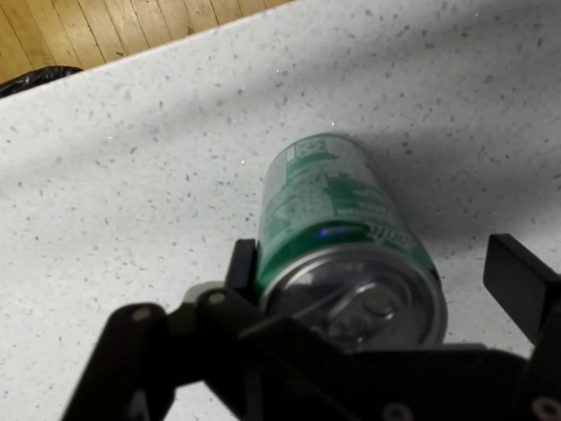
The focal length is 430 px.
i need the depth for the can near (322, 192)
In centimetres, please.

about 14.2 centimetres

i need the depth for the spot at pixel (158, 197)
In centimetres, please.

about 22.0 centimetres

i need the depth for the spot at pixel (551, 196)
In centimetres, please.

about 20.9 centimetres

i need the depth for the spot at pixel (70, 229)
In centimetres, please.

about 23.0 centimetres

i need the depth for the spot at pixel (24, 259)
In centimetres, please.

about 24.0 centimetres

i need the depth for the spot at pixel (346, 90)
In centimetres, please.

about 19.3 centimetres

